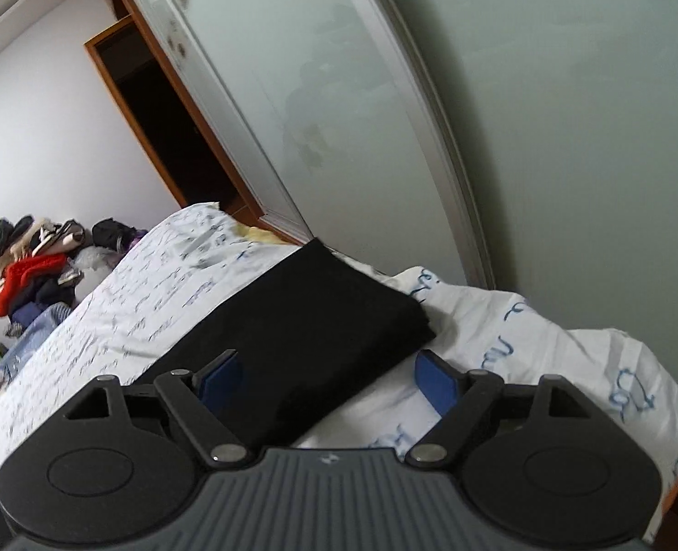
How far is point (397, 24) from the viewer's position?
0.979 ft

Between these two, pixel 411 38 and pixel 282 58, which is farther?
pixel 282 58

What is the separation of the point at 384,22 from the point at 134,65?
3.148 metres

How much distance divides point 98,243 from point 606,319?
2.910 meters

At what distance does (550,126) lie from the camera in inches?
10.67

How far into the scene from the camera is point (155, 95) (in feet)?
8.295

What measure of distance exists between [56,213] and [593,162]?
3215mm

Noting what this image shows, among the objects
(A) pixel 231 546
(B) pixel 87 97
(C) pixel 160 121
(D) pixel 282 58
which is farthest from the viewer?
(C) pixel 160 121

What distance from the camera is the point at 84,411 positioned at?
0.062m

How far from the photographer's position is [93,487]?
0.038 m

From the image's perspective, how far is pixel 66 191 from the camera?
2.093 m

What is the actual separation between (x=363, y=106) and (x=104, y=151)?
2760 mm

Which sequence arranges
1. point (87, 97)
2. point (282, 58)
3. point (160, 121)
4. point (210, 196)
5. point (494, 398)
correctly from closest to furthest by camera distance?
point (494, 398)
point (282, 58)
point (87, 97)
point (160, 121)
point (210, 196)

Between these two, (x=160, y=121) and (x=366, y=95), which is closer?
(x=366, y=95)

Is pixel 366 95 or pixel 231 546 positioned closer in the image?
pixel 231 546

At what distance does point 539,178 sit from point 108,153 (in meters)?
3.011

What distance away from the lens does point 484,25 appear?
243 mm

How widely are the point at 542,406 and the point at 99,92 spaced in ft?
10.680

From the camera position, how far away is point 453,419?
0.218 ft

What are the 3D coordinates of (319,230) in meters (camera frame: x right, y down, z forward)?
(-0.062, -0.143, 1.086)

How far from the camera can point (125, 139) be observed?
228.6 cm

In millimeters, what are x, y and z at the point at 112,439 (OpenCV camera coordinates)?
(-44, 32, 50)

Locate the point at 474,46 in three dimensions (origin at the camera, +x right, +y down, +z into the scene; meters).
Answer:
(0.140, -0.235, 0.273)
